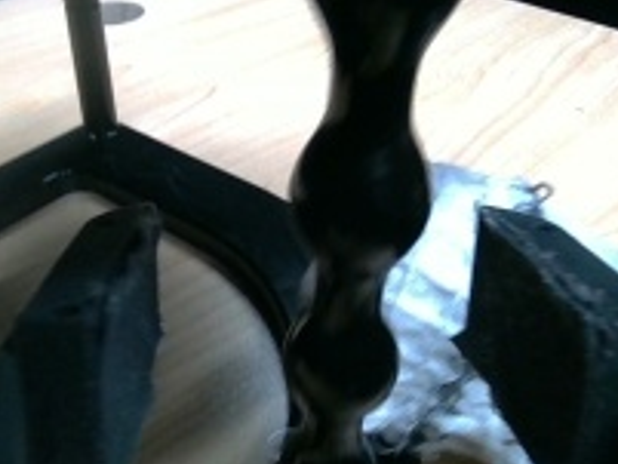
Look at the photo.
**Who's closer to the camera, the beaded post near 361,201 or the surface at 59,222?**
beaded post near 361,201

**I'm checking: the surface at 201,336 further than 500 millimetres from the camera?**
no

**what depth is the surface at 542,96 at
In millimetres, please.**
402

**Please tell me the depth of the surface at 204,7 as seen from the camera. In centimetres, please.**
49.9

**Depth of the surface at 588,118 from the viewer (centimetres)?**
38.3

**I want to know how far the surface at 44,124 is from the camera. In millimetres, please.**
348

